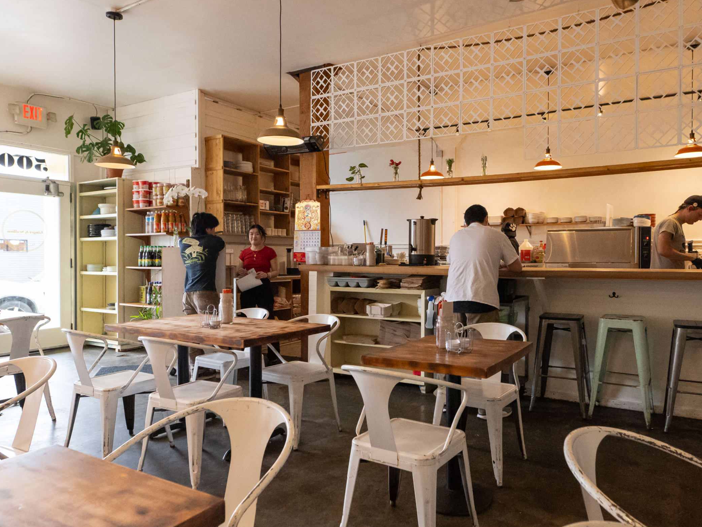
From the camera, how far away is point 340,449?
369 centimetres

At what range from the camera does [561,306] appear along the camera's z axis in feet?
15.5

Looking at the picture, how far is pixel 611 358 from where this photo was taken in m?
4.49

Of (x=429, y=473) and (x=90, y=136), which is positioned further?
(x=90, y=136)

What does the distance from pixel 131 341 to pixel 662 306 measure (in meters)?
6.55

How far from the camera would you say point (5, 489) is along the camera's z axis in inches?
53.2

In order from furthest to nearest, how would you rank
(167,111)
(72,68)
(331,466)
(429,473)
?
(167,111)
(72,68)
(331,466)
(429,473)

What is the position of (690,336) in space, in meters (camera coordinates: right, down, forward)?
(2.56, 0.54, 3.88)

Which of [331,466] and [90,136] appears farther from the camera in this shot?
[90,136]

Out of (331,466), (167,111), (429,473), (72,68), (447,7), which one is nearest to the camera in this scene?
(429,473)

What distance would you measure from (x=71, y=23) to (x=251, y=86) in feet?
7.80

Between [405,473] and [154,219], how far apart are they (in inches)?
214

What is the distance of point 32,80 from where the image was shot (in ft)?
23.0

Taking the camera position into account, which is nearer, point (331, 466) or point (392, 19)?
point (331, 466)

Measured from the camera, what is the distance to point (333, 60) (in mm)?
6244

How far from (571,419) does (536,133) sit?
5482 mm

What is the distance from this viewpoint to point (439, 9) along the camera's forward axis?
490 centimetres

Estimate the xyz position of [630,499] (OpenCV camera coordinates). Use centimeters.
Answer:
(153, 128, 284)

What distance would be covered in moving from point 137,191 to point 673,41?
7154 mm

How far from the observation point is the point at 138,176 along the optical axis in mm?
8065

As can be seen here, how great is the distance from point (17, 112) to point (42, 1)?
2931mm

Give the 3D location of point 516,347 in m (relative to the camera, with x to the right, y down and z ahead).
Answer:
(0.95, 0.47, 3.00)

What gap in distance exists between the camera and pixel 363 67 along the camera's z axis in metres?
6.57
